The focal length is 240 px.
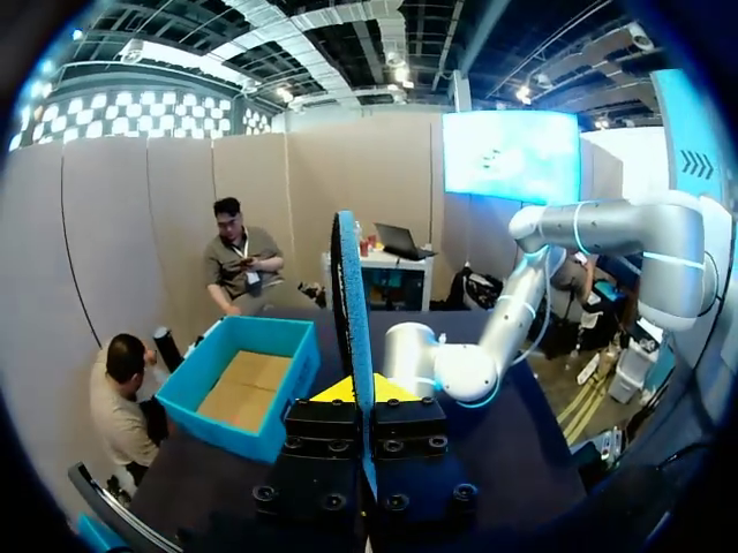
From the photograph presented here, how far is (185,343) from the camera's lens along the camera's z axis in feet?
5.284

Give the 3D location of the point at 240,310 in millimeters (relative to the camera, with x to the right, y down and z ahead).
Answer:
(-824, 184, 1433)

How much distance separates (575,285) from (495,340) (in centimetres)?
148.6

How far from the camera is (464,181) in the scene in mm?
1574

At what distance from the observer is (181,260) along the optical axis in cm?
157.2

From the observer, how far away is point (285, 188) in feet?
7.660

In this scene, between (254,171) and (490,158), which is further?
(254,171)

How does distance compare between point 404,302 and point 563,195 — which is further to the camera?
point 404,302

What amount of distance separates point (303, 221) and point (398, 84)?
5.528 meters

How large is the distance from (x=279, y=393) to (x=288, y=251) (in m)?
2.355

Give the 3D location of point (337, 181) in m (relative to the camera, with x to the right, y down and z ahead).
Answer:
(-0.286, -0.973, 2.203)

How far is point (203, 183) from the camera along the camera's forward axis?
5.521 feet

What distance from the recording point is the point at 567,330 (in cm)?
157.4

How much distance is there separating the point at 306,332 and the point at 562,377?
191.4 cm

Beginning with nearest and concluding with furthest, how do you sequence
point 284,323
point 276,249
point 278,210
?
point 284,323 < point 276,249 < point 278,210

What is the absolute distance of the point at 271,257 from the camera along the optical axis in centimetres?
167.7

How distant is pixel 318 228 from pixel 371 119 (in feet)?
4.029

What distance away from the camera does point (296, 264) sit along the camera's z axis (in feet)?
8.916

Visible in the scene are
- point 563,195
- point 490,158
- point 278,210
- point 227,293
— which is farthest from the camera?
point 278,210

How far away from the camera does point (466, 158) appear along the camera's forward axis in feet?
4.822

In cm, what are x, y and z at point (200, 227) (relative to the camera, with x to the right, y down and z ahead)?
(-145.9, -48.0, 173.5)

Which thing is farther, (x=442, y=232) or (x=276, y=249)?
(x=442, y=232)

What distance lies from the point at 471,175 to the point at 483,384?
5.218 ft
